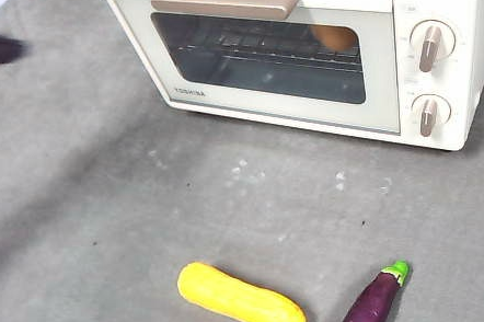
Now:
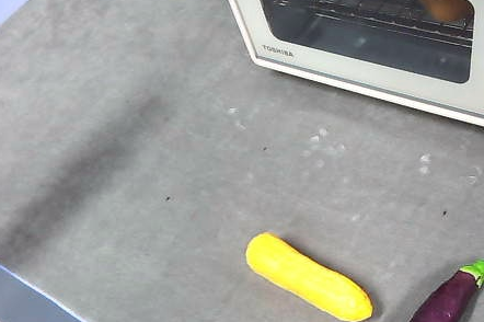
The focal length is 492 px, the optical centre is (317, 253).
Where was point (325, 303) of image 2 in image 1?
[260, 321]
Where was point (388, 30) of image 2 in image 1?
[287, 62]
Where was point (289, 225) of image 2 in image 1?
[219, 252]
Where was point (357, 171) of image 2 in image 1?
[279, 195]
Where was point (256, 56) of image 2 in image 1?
[170, 99]
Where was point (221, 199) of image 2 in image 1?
[149, 237]
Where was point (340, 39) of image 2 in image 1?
[245, 75]
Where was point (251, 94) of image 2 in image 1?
[170, 136]
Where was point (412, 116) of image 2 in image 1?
[323, 139]
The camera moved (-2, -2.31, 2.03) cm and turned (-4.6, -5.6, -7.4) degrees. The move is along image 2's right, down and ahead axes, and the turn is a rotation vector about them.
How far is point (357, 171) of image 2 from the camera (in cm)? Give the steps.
Match in image 1: (279, 195)
Lens distortion: small
With the camera's turn undone = (279, 195) rotated by (4.6, 5.6, 7.4) degrees = (337, 153)
Disparity in x = 337 - 357 = -20 px
Pixels from centre = 337 - 317 = 20 px
Depth = (focal length * move right - pixels from centre * move ahead) / disparity = (492 * (-2) - 20 * 2.03) / (-20) = (-984 - 40.6) / (-20) = -1024.6 / (-20) = 51.2 cm
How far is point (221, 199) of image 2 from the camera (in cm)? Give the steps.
Match in image 1: (149, 237)
Lens distortion: small
With the camera's turn undone = (149, 237) rotated by (4.6, 5.6, 7.4) degrees = (206, 180)
Disparity in y = 180 - 199 = -19 px
Pixels from centre = 180 - 253 = -73 px
Depth = (focal length * move down - pixels from centre * move ahead) / disparity = (492 * (-2.31) - (-73) * 2.03) / (-19) = (-1136.52 - (-148.19)) / (-19) = -988.33 / (-19) = 52.0 cm
